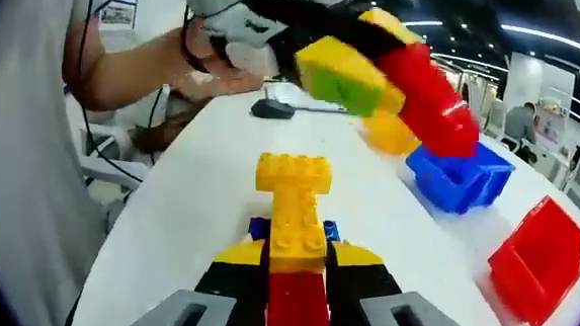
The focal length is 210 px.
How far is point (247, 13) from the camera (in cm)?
11.5
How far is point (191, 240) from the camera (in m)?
0.15
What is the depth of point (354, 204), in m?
0.24
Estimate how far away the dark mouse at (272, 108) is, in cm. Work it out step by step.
Physical size ≈ 9.4 cm
Opposite edges: (252, 107), (294, 110)
Apparent size = √((294 - 252)² + (110 - 107)²) = 42 px
Distance from the camera = focal length · physical size / apparent size = 210 · 9.4 / 42 = 47.0 cm
